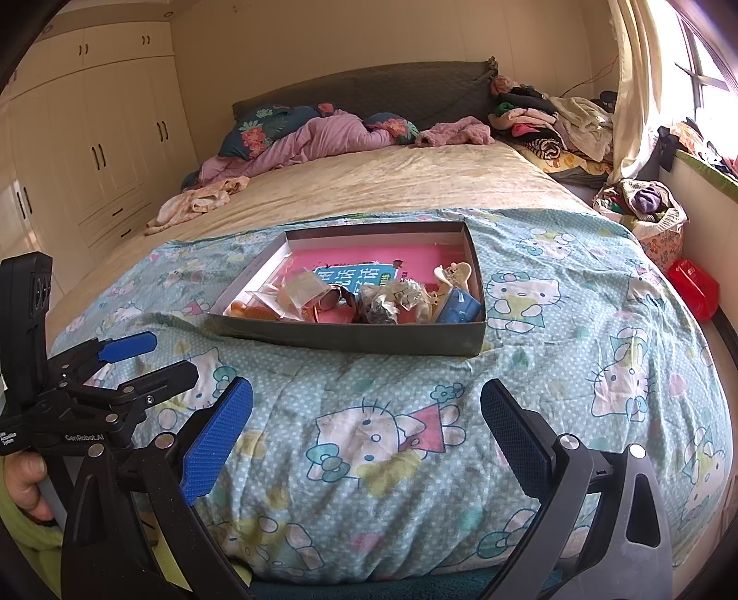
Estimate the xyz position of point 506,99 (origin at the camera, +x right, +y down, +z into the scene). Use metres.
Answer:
(0.886, -1.287, 1.288)

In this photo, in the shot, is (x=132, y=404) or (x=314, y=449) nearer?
(x=132, y=404)

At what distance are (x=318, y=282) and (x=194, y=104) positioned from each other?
3.094m

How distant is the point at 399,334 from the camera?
0.247m

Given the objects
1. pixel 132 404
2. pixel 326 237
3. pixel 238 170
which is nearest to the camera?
pixel 132 404

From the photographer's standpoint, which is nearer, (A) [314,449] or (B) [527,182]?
(A) [314,449]

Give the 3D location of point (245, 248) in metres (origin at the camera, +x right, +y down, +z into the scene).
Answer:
(-0.245, -0.111, 0.530)

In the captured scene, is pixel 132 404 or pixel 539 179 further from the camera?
pixel 539 179

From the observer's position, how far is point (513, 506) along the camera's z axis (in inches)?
5.33

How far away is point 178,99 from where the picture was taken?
1.843 metres

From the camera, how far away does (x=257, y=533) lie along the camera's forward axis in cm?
15.5

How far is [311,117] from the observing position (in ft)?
4.782

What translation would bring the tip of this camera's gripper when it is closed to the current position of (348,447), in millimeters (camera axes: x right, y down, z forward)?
(-15, 77, 73)

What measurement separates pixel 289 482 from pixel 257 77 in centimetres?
283.0

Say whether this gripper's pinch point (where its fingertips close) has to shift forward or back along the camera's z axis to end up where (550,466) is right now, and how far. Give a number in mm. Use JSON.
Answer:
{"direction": "back", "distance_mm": 74}

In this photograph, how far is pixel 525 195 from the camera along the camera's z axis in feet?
1.936

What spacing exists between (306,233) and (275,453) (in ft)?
1.166

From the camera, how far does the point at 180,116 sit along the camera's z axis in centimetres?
195.2

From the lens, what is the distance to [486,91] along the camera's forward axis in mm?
1460

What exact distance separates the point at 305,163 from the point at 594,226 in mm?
1408

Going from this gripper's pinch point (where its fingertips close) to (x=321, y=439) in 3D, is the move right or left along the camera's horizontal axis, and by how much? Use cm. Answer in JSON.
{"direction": "left", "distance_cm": 3.8}

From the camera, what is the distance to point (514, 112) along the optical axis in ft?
3.897

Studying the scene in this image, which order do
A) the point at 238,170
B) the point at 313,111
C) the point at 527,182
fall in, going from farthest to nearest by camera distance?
the point at 313,111
the point at 238,170
the point at 527,182

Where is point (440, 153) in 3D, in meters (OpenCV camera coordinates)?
(0.330, -0.666, 1.103)

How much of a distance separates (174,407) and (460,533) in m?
0.300

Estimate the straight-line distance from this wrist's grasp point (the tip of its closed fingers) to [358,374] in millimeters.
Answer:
134

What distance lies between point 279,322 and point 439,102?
203.7 cm
